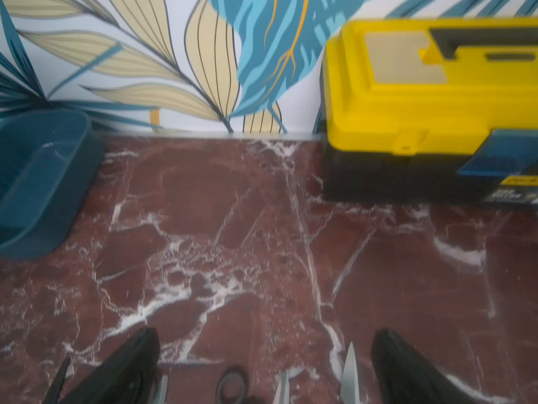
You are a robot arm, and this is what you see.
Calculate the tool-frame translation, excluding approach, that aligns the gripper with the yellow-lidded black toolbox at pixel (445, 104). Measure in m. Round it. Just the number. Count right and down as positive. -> [0.17, -0.07]
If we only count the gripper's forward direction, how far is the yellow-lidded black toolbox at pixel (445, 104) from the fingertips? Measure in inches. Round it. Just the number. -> 7
